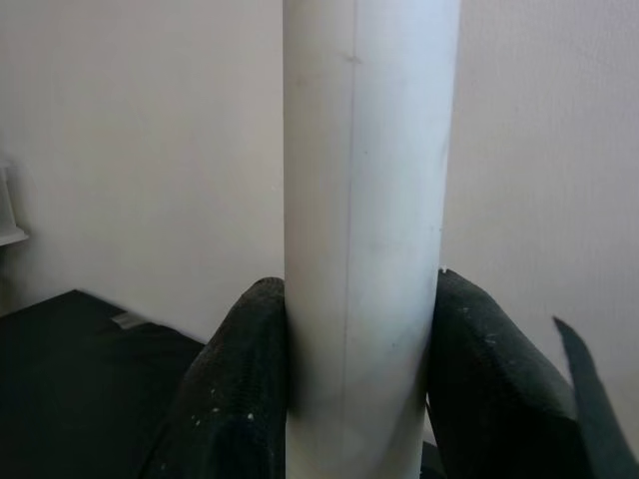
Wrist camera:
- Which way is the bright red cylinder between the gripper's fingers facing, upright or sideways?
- The cylinder between the fingers is upright, but it is white rather than red.
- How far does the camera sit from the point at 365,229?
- 0.068 meters
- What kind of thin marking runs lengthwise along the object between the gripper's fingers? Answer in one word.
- Line
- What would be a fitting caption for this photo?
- A gripper's dark fingers hold a smooth, pale upright cylinder in front of a plain, light wall.
